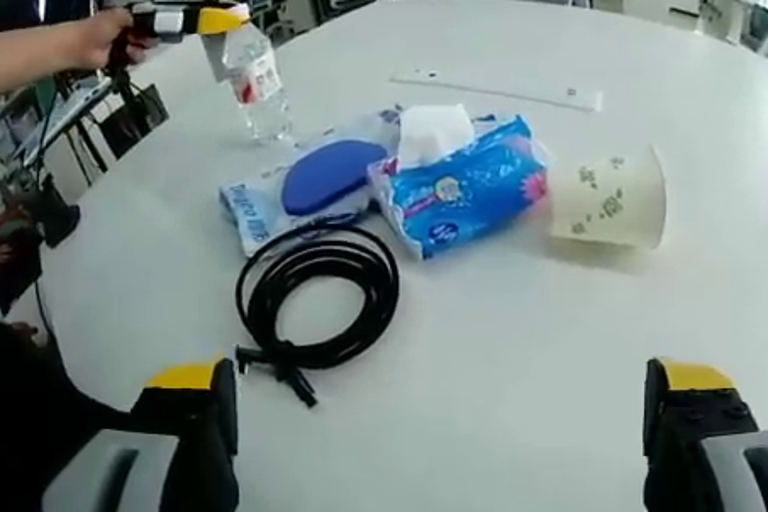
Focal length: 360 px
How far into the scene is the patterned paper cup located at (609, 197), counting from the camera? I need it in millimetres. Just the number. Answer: 220
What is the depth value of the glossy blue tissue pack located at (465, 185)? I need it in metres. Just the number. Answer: 0.275
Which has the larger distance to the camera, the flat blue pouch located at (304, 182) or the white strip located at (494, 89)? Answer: white strip
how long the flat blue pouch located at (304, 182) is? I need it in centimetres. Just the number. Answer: 11.1
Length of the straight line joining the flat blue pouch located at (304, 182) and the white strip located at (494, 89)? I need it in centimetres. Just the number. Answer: 27.9
